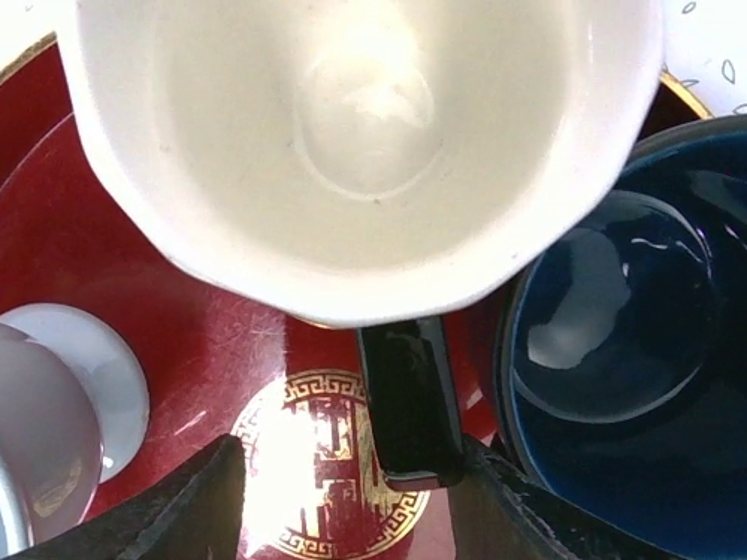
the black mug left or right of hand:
right
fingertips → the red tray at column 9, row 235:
4.9 inches
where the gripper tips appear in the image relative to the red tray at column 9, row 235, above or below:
below
